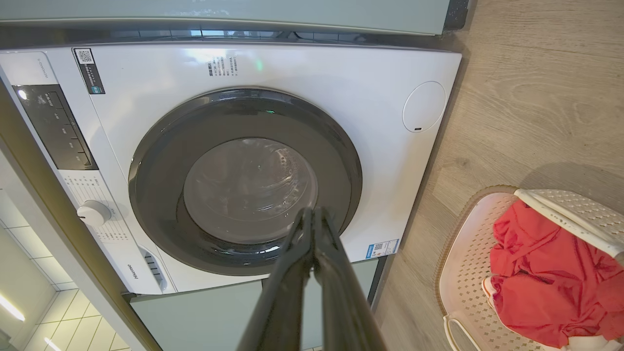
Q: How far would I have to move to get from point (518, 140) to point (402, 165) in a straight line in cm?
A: 24 cm
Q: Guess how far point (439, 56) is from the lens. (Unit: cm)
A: 50 cm
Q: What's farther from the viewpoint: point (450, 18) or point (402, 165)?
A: point (402, 165)
